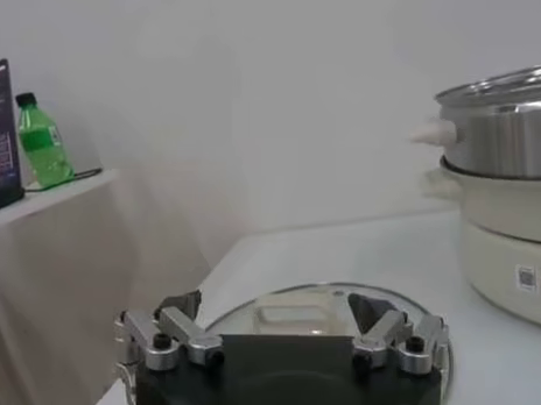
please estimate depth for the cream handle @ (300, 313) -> 0.393 m
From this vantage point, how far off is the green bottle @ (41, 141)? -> 0.663 m
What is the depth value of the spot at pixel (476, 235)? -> 0.398 m
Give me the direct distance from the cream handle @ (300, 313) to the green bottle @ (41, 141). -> 0.556 m
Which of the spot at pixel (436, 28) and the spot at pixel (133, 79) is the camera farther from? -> the spot at pixel (133, 79)
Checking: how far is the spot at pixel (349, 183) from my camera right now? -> 0.740 m
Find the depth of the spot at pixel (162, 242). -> 0.927 m
